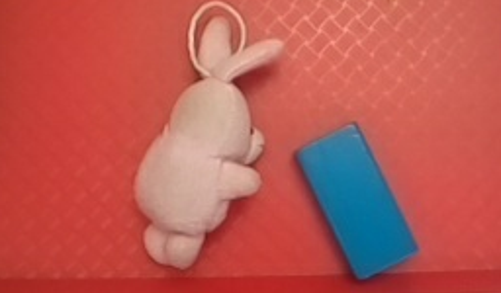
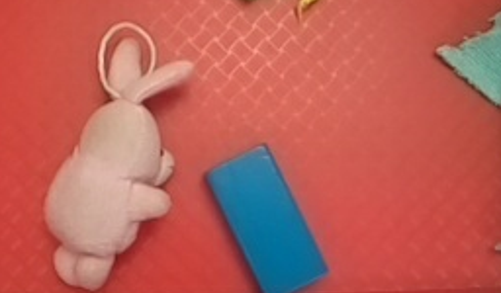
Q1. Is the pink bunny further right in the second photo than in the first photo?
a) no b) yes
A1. a

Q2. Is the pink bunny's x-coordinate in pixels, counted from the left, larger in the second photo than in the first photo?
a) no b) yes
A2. a

